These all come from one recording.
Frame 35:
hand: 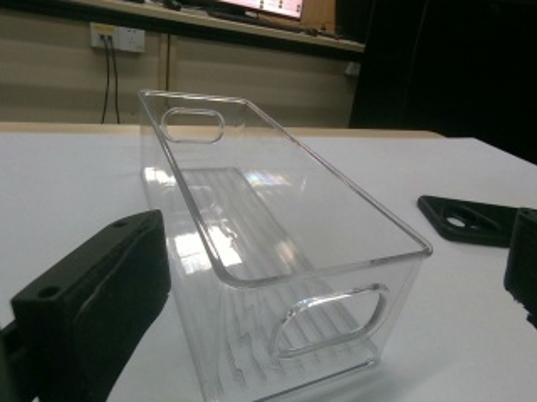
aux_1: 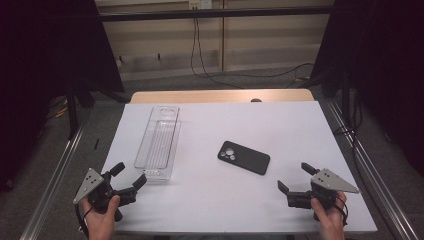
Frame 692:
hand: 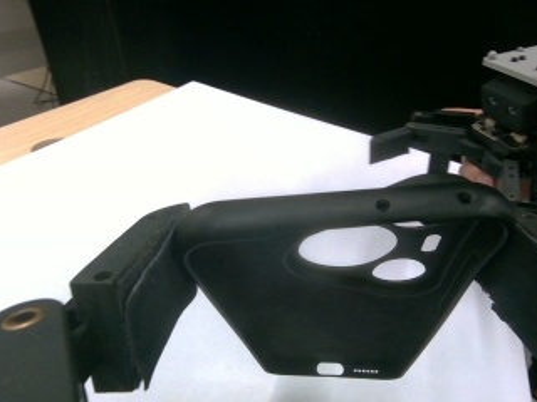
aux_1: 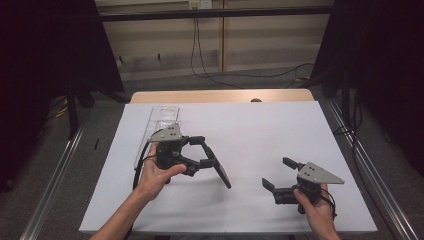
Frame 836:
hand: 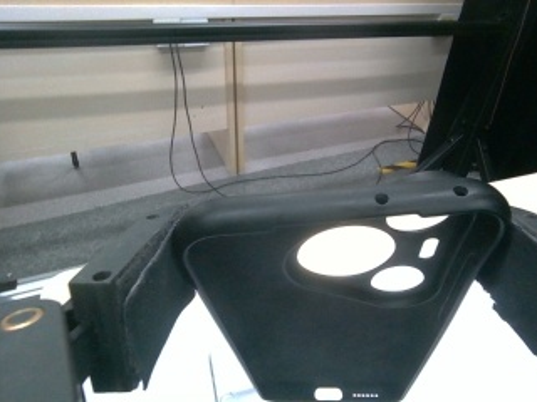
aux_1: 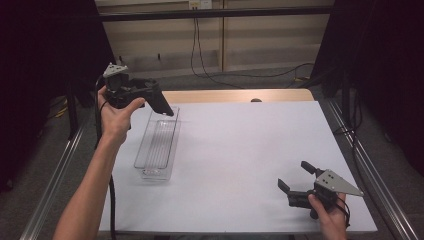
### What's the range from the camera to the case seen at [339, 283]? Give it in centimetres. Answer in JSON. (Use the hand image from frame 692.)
{"estimate_cm": 9.8}

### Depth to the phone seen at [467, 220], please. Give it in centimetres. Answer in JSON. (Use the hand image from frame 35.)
{"estimate_cm": 35.2}

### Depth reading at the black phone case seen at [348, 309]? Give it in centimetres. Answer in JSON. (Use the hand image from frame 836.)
{"estimate_cm": 10.0}

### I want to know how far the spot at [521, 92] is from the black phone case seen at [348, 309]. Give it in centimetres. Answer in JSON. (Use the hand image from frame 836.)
{"estimate_cm": 154.0}

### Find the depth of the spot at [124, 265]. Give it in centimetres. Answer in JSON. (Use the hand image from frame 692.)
{"estimate_cm": 6.9}

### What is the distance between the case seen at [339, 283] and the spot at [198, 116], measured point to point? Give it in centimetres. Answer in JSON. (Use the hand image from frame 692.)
{"estimate_cm": 46.4}

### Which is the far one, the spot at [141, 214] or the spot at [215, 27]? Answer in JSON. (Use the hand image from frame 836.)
{"estimate": "spot at [141, 214]"}

